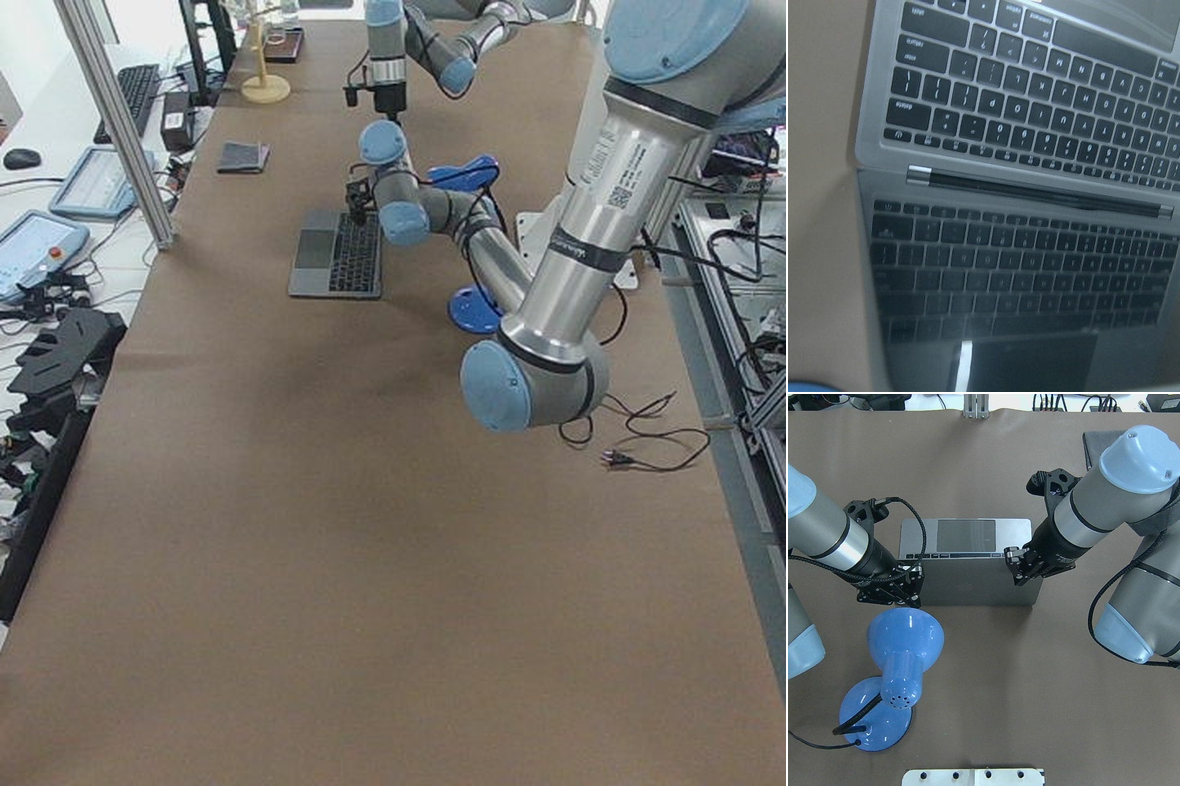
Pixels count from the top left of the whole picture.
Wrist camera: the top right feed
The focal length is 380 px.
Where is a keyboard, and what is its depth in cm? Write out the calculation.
Position in the image: (1044, 107)
Opposite edges: (1041, 170), (1067, 21)
Apparent size = √((1067 - 1041)² + (170 - 21)²) = 151 px
Physical size ≈ 10.4 cm
Depth = focal length · physical size / apparent size = 380 · 10.4 / 151 = 26.2 cm
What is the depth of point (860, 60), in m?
0.229
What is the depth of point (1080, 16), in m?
0.264
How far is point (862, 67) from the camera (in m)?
0.230
